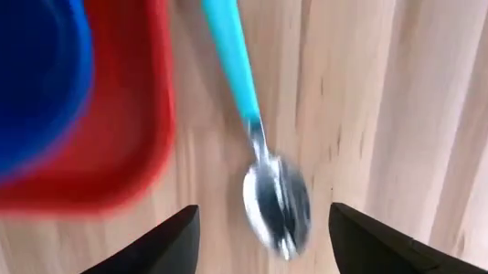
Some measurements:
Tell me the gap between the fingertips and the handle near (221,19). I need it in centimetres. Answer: Approx. 9.8 cm
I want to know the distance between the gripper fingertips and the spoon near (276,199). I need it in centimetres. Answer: Approx. 7.4 cm
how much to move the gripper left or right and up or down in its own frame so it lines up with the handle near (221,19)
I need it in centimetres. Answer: 1.7 cm to the left, then 7.2 cm up
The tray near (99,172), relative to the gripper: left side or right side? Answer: Left
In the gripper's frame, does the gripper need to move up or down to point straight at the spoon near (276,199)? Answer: Down
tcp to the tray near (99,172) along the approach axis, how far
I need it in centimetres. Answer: Approx. 7.4 cm
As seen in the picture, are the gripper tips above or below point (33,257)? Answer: Above
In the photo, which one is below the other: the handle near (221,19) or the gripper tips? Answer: The gripper tips
